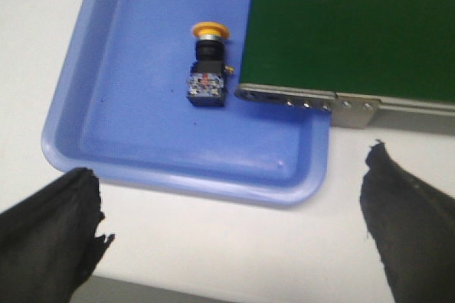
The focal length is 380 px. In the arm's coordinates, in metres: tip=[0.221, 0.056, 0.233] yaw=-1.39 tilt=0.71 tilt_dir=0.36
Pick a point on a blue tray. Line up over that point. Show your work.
Blue tray: at (123, 121)
Where the gripper would land: (258, 228)
Gap right in the image: about -0.136 m
Gap up in the image: about 0.100 m
Image right, in the arm's axes = (cos(yaw), sin(yaw)) = (cos(-1.39), sin(-1.39)) = (0.180, -0.984)
Image up, in the arm's axes = (-sin(yaw), cos(yaw)) = (0.984, 0.180)
Move = gap right * image right + gap up * image up = -0.136 * (0.180, -0.984) + 0.100 * (0.984, 0.180) = (0.074, 0.152) m
Goal = tip + move = (0.221, 0.056) + (0.074, 0.152) = (0.295, 0.208) m
Length of the move = sqrt(0.074^2 + 0.152^2) = 0.169 m
Lined up already (within 0.02 m)? 0.169 >= 0.02, so no
